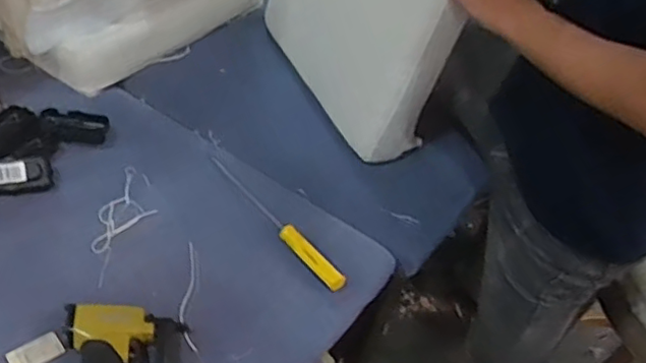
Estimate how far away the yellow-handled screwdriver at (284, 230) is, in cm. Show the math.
Edges: (208, 158), (342, 289)
Actual size parallel to the image plane ≈ 26.6 cm
Size in the image = sqrt((342 - 208)^2 + (289 - 158)^2) = 187 px
Focal length ≈ 620 px
Distance from the camera = focal length * actual size / size in the image = 620 * 26.6 / 187 = 88.2 cm
